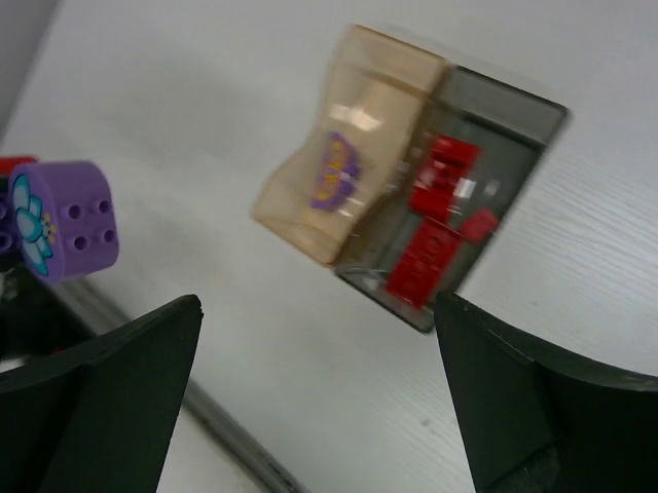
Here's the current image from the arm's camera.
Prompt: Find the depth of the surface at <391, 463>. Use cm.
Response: 32.3

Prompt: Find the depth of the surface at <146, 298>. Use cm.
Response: 43.3

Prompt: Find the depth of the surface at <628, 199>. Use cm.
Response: 27.1

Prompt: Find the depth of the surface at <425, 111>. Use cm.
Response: 26.5

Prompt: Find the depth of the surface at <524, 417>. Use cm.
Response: 8.1

